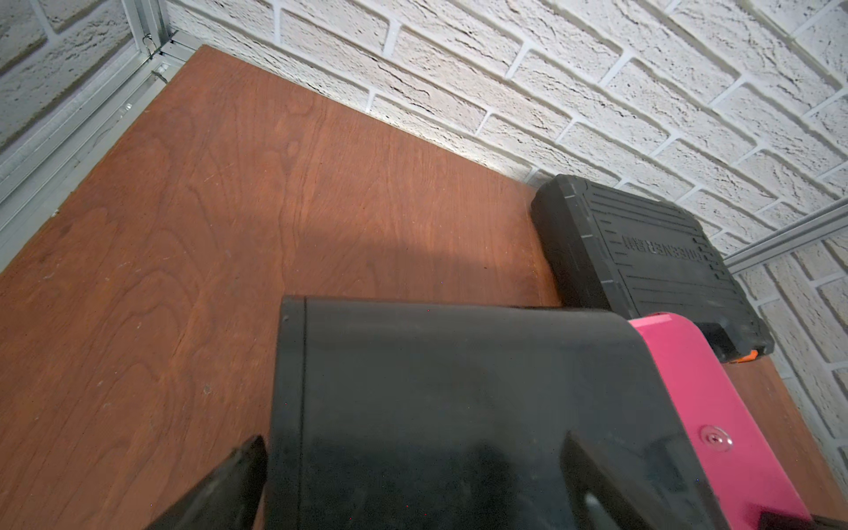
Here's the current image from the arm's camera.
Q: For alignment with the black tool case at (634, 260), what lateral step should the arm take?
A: Right: 30.2 centimetres
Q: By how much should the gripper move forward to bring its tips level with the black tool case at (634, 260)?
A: 31.4 centimetres
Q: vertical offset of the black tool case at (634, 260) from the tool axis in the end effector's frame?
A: Down: 8.3 centimetres
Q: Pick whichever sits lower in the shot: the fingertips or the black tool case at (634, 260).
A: The fingertips
